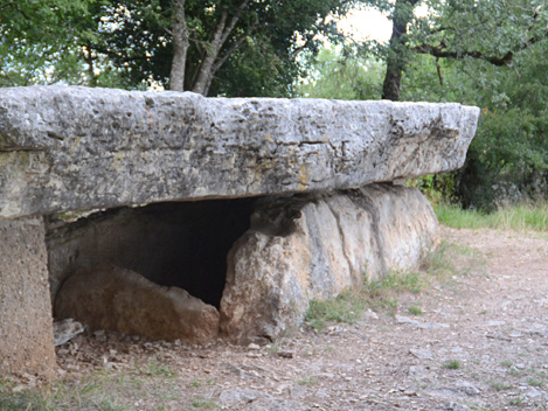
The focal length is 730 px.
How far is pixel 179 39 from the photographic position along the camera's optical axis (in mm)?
8850

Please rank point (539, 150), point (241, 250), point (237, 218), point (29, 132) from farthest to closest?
point (539, 150) → point (237, 218) → point (241, 250) → point (29, 132)

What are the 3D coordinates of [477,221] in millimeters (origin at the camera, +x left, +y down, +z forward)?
(-2868, 223, 10714)

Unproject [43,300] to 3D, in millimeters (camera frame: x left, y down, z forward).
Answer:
(1368, 568, 4210)

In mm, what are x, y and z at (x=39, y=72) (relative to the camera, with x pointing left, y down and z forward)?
(3273, -1853, 9840)

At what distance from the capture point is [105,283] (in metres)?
5.31

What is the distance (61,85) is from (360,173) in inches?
110

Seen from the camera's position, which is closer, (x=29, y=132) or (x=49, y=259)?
(x=29, y=132)

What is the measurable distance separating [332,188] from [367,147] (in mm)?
442

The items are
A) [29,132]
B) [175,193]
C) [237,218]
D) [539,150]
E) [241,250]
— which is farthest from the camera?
[539,150]

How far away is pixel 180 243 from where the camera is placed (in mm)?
6598

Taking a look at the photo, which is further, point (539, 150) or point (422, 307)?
point (539, 150)

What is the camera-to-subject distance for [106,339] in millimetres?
5068

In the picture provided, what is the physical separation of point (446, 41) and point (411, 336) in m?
8.32

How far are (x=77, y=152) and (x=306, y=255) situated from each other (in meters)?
2.40

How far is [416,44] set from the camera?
487 inches

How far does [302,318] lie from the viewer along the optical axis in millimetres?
5331

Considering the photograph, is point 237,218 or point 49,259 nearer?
point 49,259

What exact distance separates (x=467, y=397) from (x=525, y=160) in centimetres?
956

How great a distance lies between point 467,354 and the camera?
4.98 meters

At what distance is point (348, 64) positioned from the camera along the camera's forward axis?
14878mm

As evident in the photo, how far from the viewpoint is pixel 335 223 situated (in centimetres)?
612

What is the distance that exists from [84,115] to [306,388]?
6.63 feet
